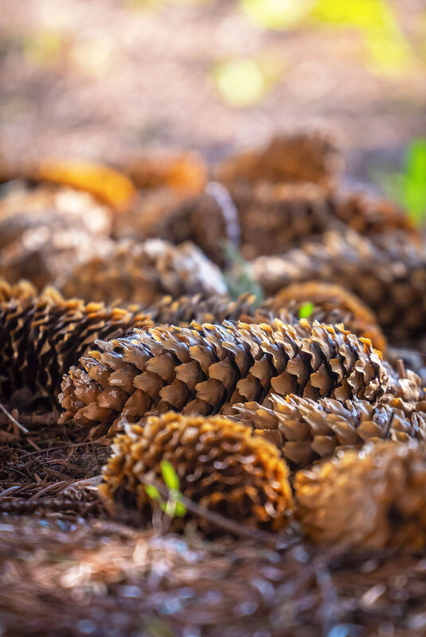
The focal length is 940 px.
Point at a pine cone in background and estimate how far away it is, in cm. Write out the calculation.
Position in the image: (220, 370)
Edges: (62, 384), (380, 355)
Size in pixels = √((380 - 62)² + (384 - 355)²) = 319 px
True size ≈ 11.5 cm
Depth = focal length · true size / size in pixels = 940 · 11.5 / 319 = 33.9 cm
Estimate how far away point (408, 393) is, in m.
0.342
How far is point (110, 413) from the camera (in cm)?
33.5
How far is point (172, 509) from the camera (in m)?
0.282
